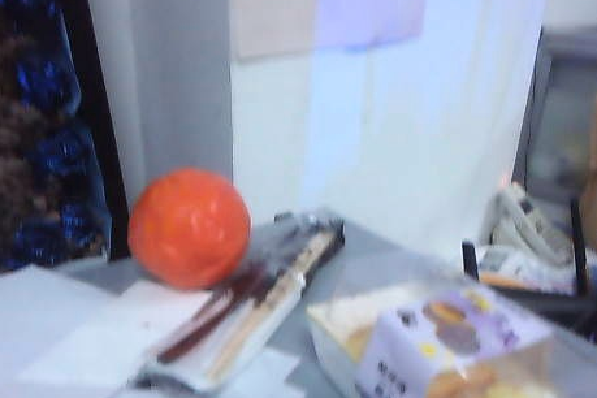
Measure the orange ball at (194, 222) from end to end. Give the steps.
Actual span ≈ 7.5 cm
Endpoints: (155, 275), (227, 179)
Span in pixels = √((227 − 155)² + (275 − 179)²) = 120 px
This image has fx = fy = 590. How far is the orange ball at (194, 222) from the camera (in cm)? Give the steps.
Depth = focal length × actual span / span in pixels = 590 × 7.5 / 120 = 36.9 cm
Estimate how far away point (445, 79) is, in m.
0.812
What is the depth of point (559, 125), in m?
1.131
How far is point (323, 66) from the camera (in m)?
0.649
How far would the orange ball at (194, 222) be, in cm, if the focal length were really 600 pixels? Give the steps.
Depth = focal length × actual span / span in pixels = 600 × 7.5 / 120 = 37.5 cm
